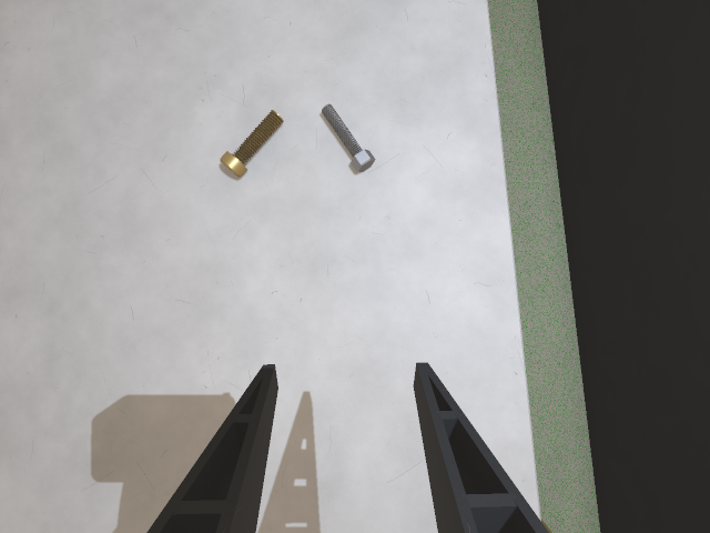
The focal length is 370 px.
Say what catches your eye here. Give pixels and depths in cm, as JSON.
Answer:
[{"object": "bolt", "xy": [348, 140], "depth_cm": 34.7}]

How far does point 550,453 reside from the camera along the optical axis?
88.6cm

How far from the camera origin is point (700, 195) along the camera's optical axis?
546 mm

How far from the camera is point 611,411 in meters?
0.790

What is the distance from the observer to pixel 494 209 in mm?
346

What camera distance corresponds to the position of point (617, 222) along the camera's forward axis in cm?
73.5

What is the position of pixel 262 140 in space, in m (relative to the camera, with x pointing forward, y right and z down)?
(0.352, -0.089, -0.121)

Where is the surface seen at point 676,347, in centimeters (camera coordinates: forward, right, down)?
(60.8, 53.3, 13.4)

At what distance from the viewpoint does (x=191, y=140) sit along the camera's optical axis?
0.372 m

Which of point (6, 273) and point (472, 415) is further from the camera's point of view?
point (6, 273)

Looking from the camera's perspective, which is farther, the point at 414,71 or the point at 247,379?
the point at 414,71

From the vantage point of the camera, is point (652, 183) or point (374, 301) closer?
point (374, 301)

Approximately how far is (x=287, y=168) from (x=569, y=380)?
88.6 cm

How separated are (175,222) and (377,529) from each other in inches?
13.41

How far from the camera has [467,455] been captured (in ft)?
0.301

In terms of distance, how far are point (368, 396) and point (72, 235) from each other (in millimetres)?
334

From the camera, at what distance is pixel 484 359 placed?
1.089ft

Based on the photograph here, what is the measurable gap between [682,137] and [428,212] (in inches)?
20.28
